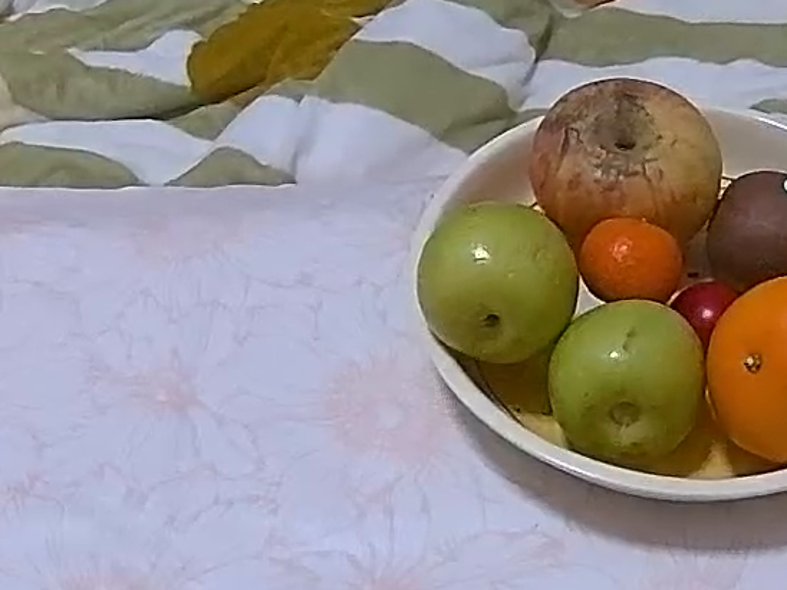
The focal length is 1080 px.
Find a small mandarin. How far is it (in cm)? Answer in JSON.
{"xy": [629, 260], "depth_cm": 36.9}
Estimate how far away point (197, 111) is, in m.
0.825
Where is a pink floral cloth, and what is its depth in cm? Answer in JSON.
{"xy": [289, 508], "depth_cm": 37.0}
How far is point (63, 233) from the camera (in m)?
0.464
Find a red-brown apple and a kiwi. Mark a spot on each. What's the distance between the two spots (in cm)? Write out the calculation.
Red-brown apple: at (626, 157), depth: about 39.3 cm
Kiwi: at (766, 224), depth: about 39.6 cm
Gap across the image: about 5.8 cm
Depth gap = 39.6 - 39.3 = 0.3 cm
Total distance = sqrt(gap across the image^2 + depth gap^2) = sqrt(5.8^2 + 0.3^2) = 5.8 cm
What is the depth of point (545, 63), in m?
0.862
